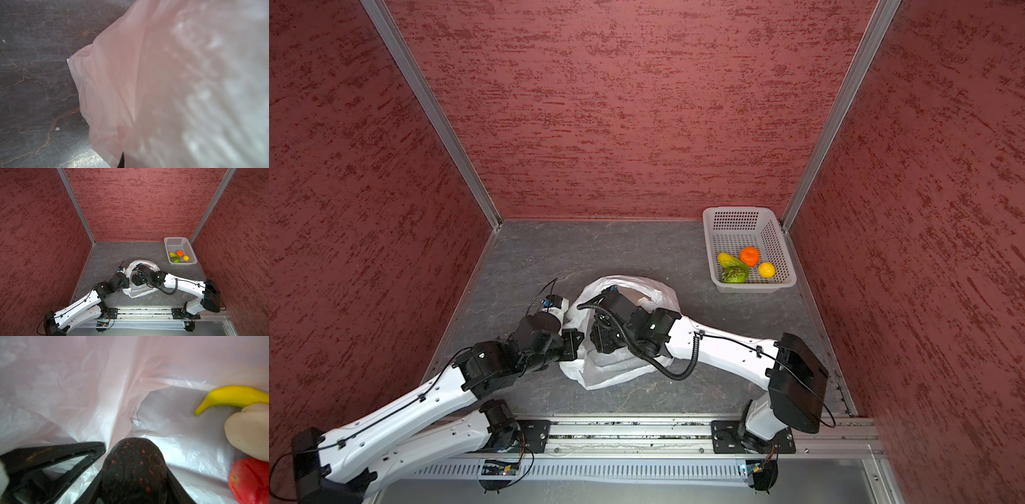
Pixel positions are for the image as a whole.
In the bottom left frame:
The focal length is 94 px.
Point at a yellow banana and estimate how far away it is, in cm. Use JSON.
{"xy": [235, 397], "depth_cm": 17.0}
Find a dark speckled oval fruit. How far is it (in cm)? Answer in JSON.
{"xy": [134, 474], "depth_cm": 6.2}
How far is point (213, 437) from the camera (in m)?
0.186
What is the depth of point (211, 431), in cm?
18.8
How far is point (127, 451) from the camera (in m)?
0.073
